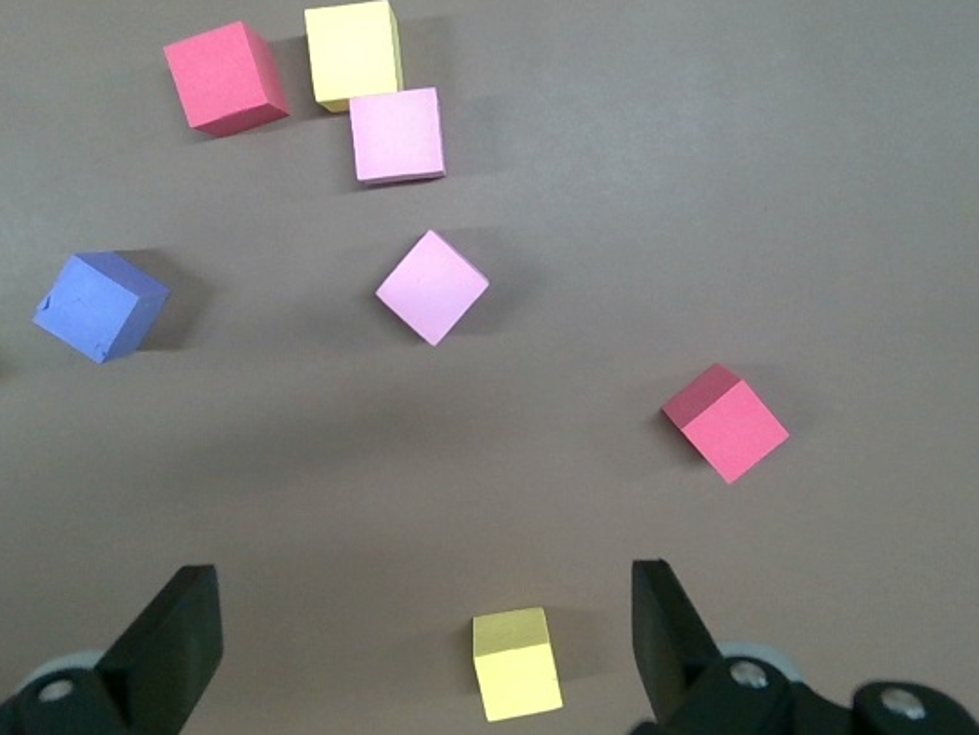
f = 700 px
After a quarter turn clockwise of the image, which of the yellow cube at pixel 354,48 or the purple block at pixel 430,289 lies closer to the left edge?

The purple block.

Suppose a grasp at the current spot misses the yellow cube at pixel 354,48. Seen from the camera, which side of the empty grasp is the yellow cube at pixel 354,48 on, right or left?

Left.

